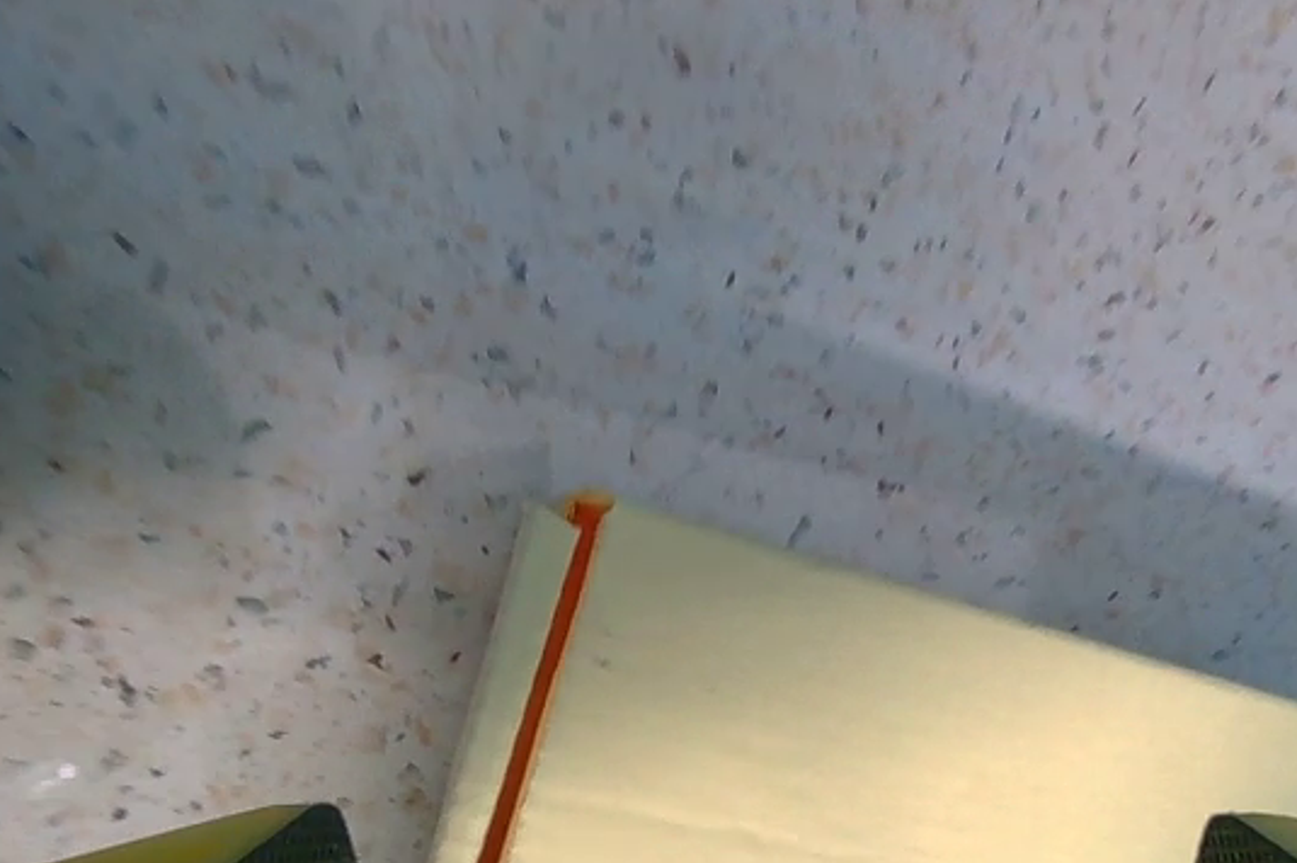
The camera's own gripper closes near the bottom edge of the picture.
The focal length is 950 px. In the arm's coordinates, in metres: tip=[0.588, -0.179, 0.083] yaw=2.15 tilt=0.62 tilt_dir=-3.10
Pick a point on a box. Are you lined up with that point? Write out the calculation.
Box: at (929, 830)
Spot straight below the gripper: (710, 806)
Offset right in the image ≈ 0.030 m
Offset up in the image ≈ -0.005 m
Image right, in the arm's axes = (cos(yaw), sin(yaw)) = (cos(2.15), sin(2.15)) = (-0.547, 0.837)
Image up, in the arm's axes = (-sin(yaw), cos(yaw)) = (-0.837, -0.547)
Move = offset right × image right + offset up × image up = 0.030 × (-0.547, 0.837) + (-0.005) × (-0.837, -0.547) = (-0.012, 0.028) m
New position = tip + move = (0.588, -0.179) + (-0.012, 0.028) = (0.576, -0.151) m
Length of the move = √((-0.012)² + 0.028²) = 0.030 m
Lined up (within 0.02 m)? 0.030 ≥ 0.02, so no
